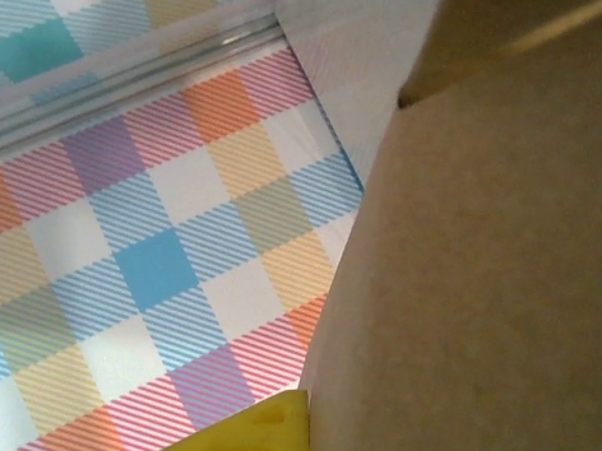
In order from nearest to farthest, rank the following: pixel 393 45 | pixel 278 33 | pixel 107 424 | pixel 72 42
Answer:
pixel 393 45, pixel 72 42, pixel 107 424, pixel 278 33

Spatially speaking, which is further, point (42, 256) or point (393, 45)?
point (42, 256)

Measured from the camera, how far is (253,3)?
2.186 feet

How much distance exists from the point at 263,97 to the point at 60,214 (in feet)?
1.060

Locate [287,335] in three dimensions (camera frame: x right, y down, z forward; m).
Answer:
(-0.018, 0.151, 0.685)

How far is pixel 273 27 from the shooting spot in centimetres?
72.1

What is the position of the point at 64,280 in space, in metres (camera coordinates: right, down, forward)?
(-0.312, 0.073, 0.659)

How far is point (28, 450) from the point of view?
0.625 meters

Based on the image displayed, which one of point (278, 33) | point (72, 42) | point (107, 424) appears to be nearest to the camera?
point (72, 42)

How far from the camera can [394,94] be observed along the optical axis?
1.541 ft

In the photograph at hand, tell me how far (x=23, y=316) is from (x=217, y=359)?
256 mm

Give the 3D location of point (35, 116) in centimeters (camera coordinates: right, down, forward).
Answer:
(-34.9, -14.3, 65.7)

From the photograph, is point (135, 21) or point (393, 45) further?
point (135, 21)

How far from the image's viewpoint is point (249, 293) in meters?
0.687

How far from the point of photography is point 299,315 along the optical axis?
69.0cm

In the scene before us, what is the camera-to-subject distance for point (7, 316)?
644 mm

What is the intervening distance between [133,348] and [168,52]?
1.320 ft

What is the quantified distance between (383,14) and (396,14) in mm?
20

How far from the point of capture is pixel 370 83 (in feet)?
1.660

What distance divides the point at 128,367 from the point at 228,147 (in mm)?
327

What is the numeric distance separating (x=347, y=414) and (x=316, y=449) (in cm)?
1.0

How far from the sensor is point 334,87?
1.978 ft

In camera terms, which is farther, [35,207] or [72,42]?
[35,207]
